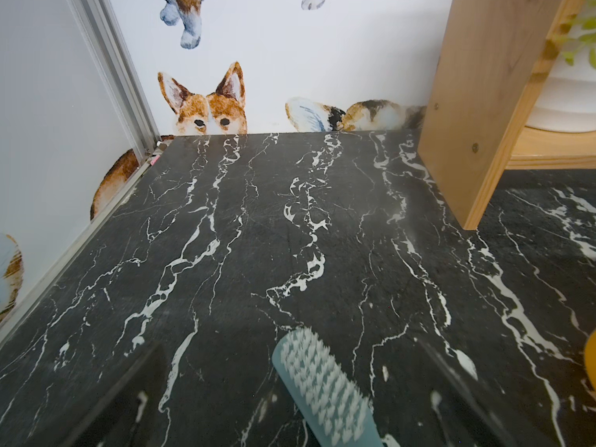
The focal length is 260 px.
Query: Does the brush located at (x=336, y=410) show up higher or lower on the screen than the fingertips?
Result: lower
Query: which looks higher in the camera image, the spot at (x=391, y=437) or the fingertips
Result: the fingertips
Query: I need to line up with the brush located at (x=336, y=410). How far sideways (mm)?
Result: 27 to the right
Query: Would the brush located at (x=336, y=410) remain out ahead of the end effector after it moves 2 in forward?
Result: no
